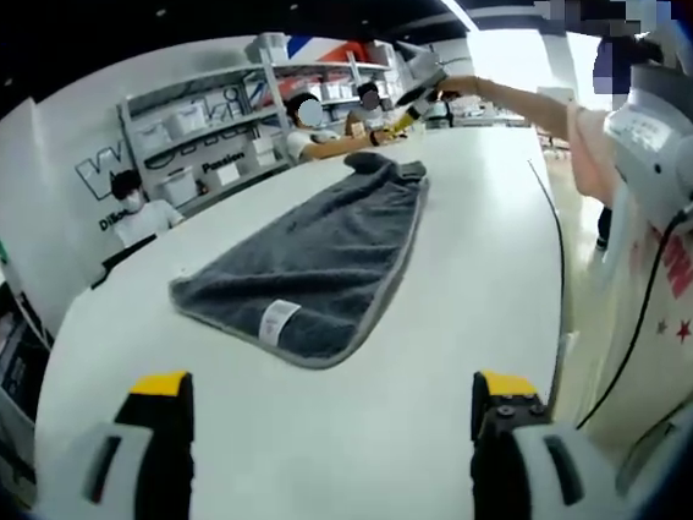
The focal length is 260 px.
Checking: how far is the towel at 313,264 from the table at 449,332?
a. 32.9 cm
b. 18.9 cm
b. 18.9 cm

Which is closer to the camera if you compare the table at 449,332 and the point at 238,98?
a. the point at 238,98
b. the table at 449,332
b. the table at 449,332

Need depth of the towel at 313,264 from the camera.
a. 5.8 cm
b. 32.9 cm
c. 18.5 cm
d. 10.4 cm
b. 32.9 cm

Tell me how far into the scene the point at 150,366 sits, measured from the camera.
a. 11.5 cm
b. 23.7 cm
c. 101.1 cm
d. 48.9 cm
b. 23.7 cm

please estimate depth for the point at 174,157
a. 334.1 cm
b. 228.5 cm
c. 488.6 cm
b. 228.5 cm

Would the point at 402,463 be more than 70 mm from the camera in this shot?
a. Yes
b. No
a. Yes

